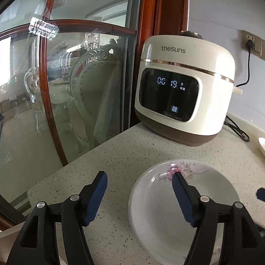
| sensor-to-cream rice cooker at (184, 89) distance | 18.0 centimeters |
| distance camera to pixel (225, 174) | 18.0 centimeters |
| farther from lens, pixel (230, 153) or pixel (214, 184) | pixel (230, 153) |
